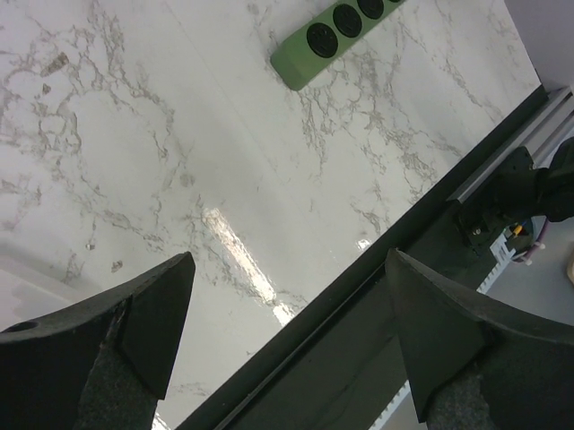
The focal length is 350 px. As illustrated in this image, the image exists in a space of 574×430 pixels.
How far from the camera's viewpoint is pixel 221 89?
1.105ft

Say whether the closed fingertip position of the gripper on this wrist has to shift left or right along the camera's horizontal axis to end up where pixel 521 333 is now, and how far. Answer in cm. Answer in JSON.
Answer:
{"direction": "right", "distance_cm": 4.4}

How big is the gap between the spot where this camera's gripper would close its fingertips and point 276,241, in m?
0.199

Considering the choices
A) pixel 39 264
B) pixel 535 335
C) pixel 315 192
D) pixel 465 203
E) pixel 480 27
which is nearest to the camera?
pixel 535 335

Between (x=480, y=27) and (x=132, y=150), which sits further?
(x=480, y=27)

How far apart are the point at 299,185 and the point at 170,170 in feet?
0.417

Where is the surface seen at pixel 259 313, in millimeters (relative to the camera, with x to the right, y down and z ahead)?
(-31, 93, 334)

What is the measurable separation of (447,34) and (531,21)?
24.3 cm

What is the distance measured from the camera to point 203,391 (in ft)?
0.998

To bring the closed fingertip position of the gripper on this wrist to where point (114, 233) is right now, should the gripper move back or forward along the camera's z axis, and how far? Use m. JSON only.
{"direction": "forward", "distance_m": 0.136}

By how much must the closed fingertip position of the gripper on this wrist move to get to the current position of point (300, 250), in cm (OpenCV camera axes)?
(1.0, 1.6, 21.0)

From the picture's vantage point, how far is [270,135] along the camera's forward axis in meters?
0.355

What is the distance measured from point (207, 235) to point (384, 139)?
24.0cm

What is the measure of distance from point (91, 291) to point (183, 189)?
110 mm

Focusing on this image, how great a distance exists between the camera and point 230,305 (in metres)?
0.322

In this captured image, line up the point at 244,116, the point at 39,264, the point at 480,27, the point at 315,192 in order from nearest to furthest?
the point at 39,264 → the point at 244,116 → the point at 315,192 → the point at 480,27

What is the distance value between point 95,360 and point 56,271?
23.2 cm

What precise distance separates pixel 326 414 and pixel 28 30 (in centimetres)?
42.6

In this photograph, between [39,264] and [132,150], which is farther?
[132,150]

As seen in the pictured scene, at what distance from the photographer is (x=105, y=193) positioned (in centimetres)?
28.4

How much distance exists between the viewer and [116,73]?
11.66 inches

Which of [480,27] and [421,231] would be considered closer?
[421,231]

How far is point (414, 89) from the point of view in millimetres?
452

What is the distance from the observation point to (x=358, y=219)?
15.53 inches

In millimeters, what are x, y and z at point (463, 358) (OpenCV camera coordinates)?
(40, 33, 81)

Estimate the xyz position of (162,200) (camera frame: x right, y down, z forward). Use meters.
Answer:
(-0.112, -0.014, 0.304)

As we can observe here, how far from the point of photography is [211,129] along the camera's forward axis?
1.077 ft
